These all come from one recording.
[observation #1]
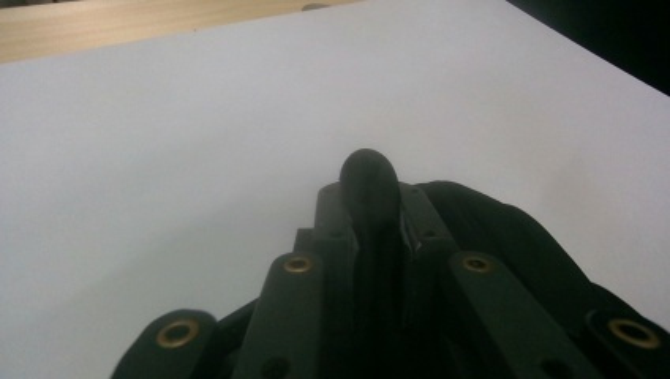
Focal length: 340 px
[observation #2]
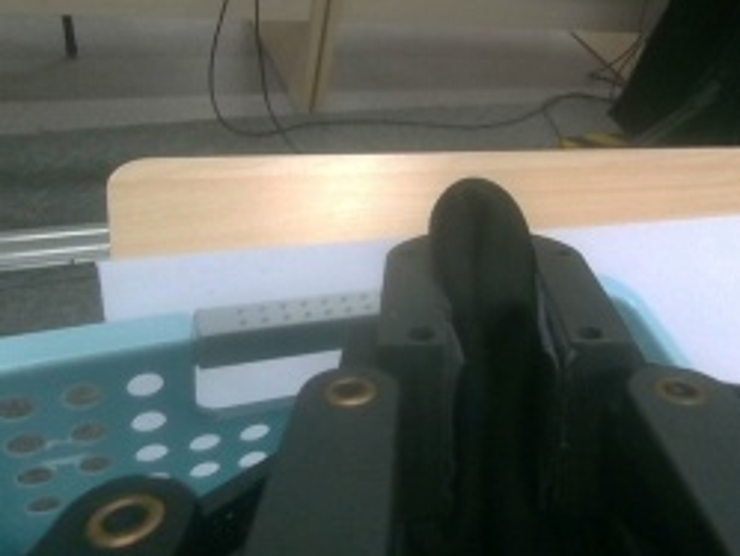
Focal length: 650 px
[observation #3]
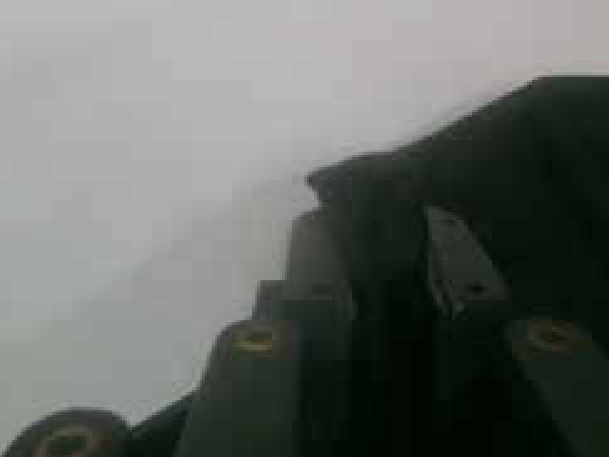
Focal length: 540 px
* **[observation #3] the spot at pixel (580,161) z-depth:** 16 centimetres
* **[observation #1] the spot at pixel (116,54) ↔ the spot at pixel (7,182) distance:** 11 centimetres
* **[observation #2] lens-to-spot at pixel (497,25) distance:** 156 centimetres
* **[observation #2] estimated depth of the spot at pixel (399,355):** 8 centimetres
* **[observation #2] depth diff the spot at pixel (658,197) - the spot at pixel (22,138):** -84 centimetres
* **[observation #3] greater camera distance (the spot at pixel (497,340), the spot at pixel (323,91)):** The spot at pixel (323,91)
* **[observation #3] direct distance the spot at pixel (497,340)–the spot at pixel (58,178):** 9 centimetres
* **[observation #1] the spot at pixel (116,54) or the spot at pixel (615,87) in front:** The spot at pixel (116,54)
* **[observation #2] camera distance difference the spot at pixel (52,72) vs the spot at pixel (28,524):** 126 centimetres
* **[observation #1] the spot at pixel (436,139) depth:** 24 centimetres
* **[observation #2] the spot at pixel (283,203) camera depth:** 37 centimetres
